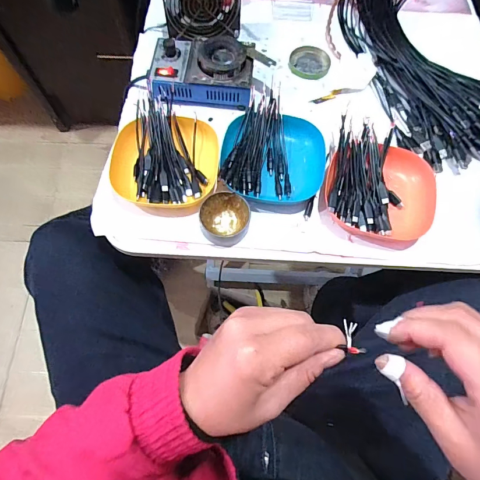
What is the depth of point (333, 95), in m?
0.537
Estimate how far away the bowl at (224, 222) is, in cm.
43.4
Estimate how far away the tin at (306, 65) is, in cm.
56.4
